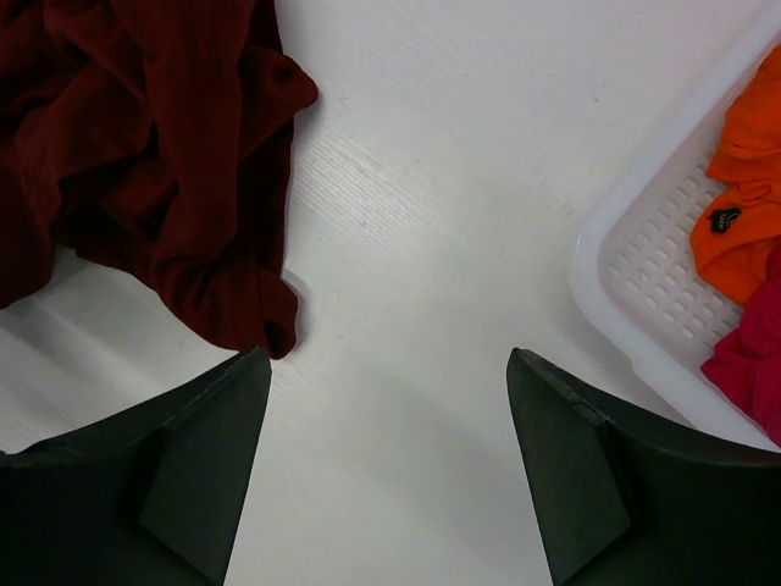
The forward offset of the orange t-shirt at x=745, y=183 from the gripper's fingertips along the tool axis is 160 mm.
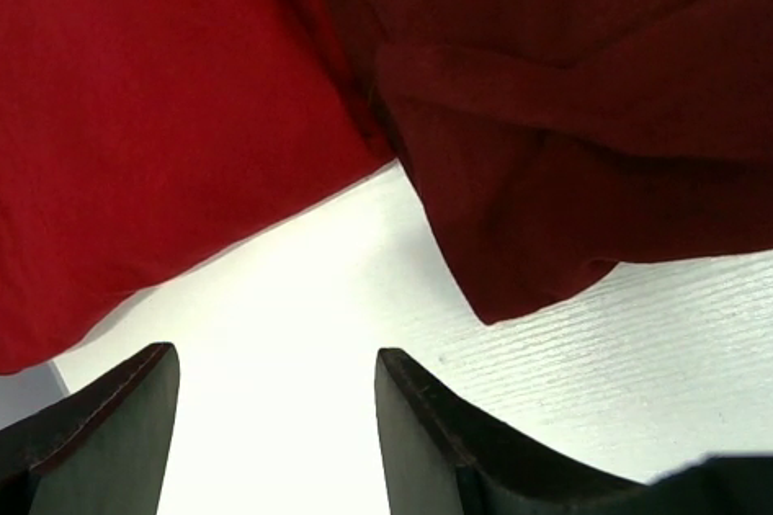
The forward offset of the red t-shirt at x=79, y=97 from the gripper's fingertips along the tool axis is 133 mm.
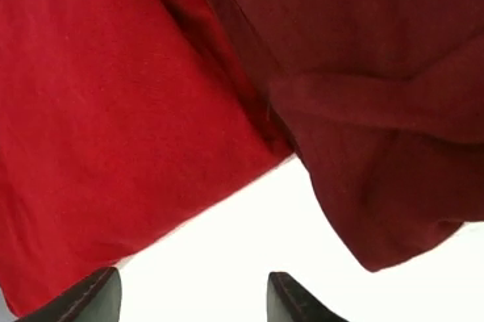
The forward offset of the maroon shirt at x=428, y=54 from the gripper's fingertips along the tool axis is 107 mm.
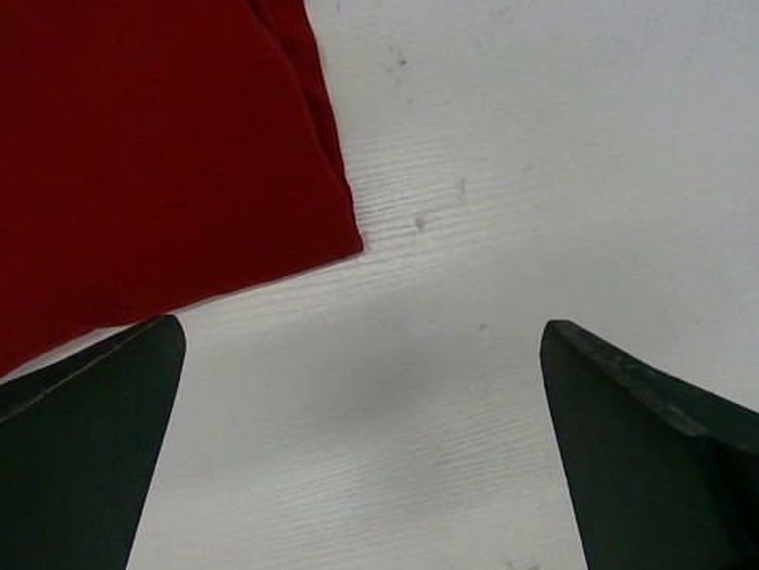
The forward offset of the red t-shirt at x=88, y=107 from the gripper's fingertips along the tool axis is 156 mm.
